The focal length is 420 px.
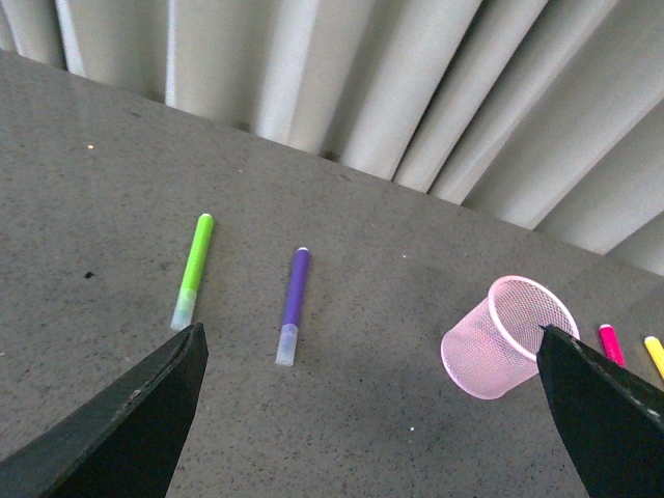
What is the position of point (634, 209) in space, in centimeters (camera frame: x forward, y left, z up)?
(58.5, -43.1, 6.5)

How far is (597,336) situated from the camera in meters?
0.52

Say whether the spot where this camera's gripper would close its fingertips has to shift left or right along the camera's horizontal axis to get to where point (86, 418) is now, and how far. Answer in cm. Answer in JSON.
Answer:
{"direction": "left", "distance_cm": 4.9}

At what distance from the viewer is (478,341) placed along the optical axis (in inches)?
14.53

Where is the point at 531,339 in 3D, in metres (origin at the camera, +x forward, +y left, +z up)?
(0.407, -0.198, -0.084)

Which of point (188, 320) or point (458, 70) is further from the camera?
point (458, 70)

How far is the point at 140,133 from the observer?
502 millimetres

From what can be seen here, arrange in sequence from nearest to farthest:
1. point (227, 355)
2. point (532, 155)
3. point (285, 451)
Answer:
point (285, 451) < point (227, 355) < point (532, 155)

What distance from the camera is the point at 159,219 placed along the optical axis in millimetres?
425

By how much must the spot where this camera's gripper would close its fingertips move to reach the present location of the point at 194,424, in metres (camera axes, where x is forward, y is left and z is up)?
(0.211, 0.113, -0.108)

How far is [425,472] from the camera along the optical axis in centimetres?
34.4

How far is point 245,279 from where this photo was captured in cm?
41.1

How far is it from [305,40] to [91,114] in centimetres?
27.3

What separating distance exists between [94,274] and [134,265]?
33 millimetres

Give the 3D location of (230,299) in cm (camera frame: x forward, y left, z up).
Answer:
(39.1, 9.6, -4.2)

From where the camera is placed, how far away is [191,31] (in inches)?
18.34

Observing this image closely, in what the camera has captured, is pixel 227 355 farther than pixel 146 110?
No

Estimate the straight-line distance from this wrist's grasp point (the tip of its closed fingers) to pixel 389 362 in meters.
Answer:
0.32

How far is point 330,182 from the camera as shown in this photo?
0.55m

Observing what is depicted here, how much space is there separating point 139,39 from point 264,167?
0.23 meters

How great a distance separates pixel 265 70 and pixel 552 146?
39.3cm

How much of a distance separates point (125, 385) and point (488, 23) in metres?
0.49

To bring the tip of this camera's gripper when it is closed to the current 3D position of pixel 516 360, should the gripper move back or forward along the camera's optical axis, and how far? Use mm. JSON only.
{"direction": "forward", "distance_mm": 231}

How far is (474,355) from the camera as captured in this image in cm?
37.6

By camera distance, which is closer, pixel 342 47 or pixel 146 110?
pixel 342 47

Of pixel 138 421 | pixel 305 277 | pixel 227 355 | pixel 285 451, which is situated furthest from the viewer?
pixel 305 277

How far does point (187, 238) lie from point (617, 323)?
0.56 metres
